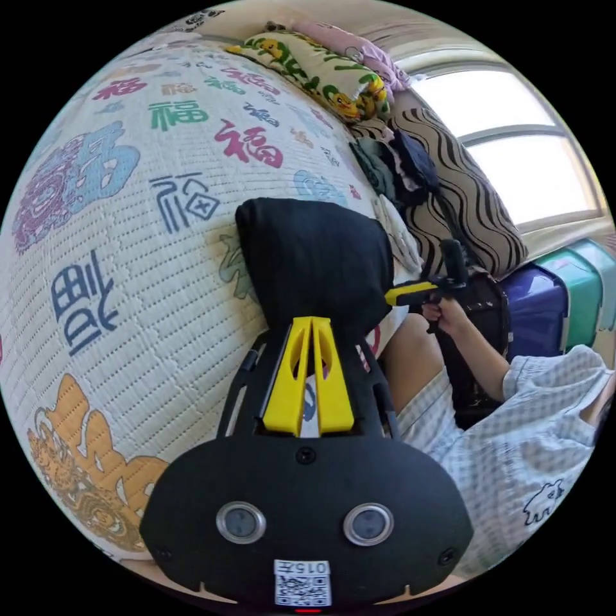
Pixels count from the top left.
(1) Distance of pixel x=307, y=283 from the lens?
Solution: Around 17.5 cm.
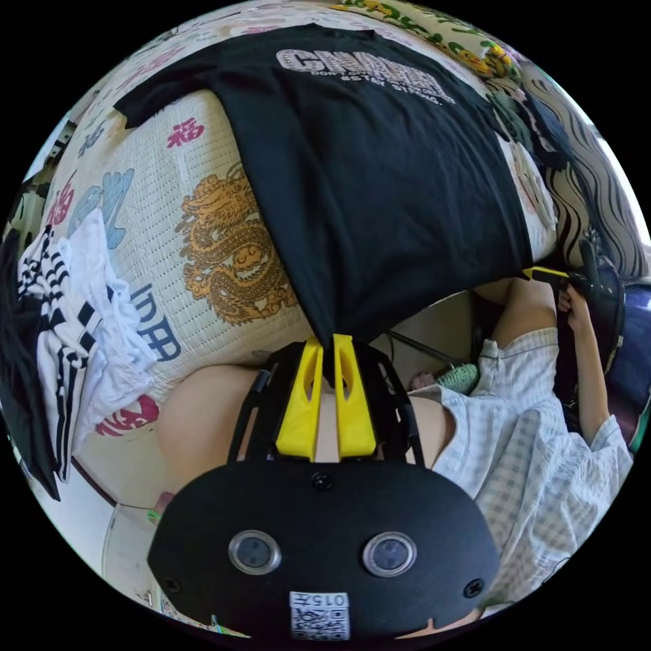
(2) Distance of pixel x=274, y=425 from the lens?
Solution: Around 6.7 cm.
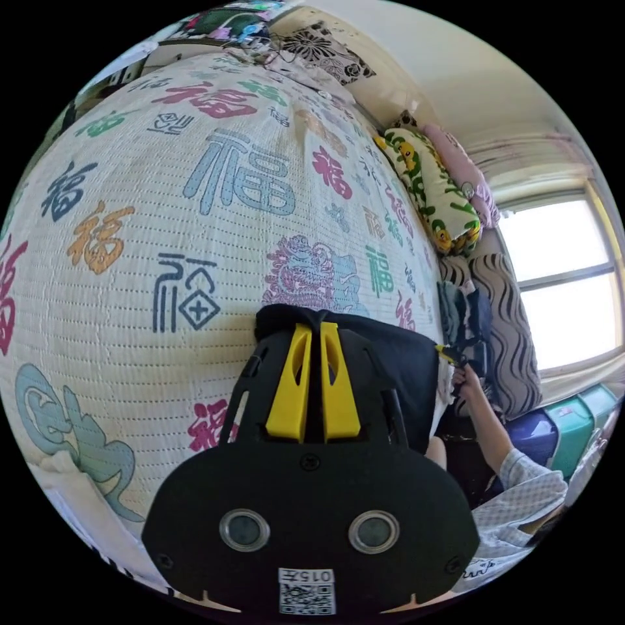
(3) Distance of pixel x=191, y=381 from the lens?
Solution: Around 12.8 cm.
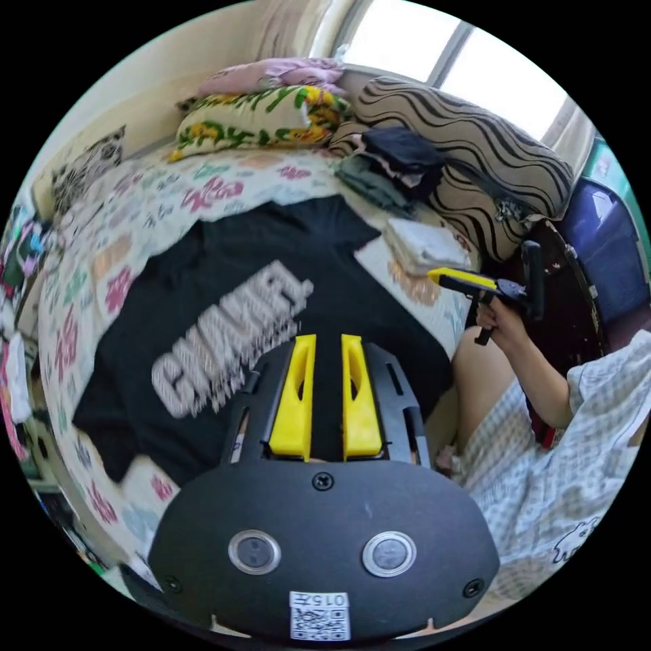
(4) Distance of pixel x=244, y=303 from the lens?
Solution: Around 37.0 cm.
